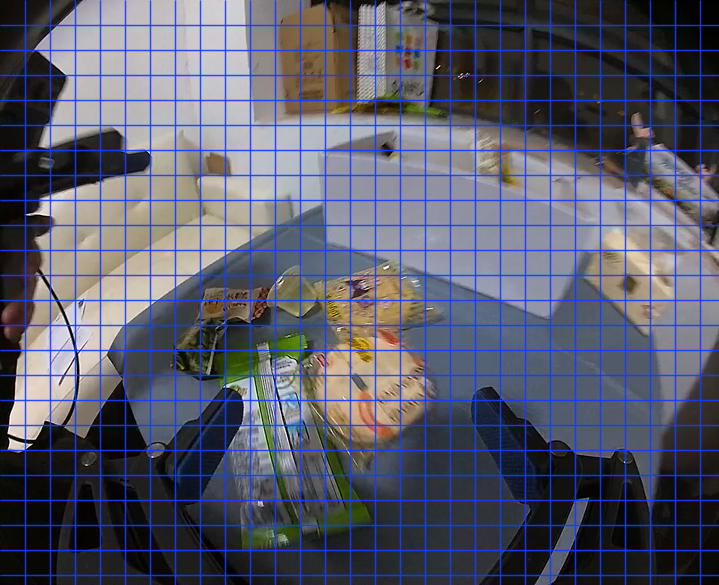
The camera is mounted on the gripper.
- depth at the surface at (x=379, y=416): 16.5 cm.
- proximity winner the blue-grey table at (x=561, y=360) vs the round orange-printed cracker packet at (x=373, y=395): The round orange-printed cracker packet.
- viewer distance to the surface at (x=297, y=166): 73.5 cm.
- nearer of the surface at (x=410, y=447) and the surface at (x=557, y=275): The surface at (x=410, y=447).
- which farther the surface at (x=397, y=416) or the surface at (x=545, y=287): The surface at (x=545, y=287).
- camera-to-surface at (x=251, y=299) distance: 26.1 cm.
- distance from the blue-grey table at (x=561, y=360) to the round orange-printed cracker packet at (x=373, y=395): 18.9 cm.
